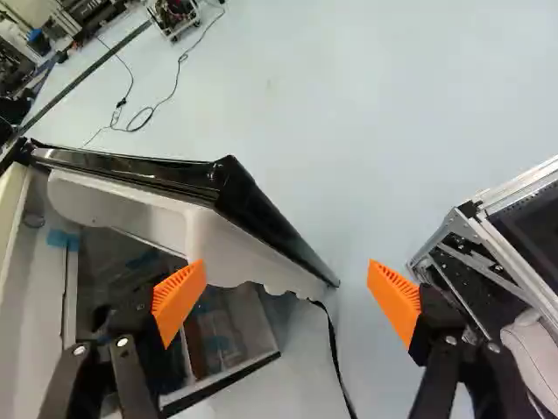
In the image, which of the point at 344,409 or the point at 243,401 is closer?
the point at 344,409

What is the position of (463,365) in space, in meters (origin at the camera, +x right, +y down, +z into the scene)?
(0.089, 0.076, 0.091)

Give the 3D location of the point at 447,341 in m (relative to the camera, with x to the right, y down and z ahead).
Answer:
(0.085, 0.067, 0.097)

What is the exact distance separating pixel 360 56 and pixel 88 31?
224.61 inches

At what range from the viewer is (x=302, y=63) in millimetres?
1564

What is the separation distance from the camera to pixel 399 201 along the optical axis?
0.899 metres

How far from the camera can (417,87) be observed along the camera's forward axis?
44.26 inches

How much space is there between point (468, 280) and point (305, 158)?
3.006 ft

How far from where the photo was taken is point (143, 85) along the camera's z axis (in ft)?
7.760

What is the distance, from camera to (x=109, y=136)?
2.131 meters

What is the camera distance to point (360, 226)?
0.907 metres

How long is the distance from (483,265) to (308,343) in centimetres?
65.1

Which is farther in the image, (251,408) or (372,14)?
(372,14)

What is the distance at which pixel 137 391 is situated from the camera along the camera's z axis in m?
0.081

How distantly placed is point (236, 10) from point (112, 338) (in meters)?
3.222

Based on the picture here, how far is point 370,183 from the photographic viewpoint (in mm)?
981

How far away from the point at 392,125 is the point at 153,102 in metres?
2.160

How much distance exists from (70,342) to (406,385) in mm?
877

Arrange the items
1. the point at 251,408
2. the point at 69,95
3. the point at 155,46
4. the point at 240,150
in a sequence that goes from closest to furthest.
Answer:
the point at 251,408 → the point at 240,150 → the point at 155,46 → the point at 69,95

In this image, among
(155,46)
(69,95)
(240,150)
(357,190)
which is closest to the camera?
(357,190)

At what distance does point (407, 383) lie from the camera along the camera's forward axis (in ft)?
2.033

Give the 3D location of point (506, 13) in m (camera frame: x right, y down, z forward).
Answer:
(1.352, -1.169, 1.131)
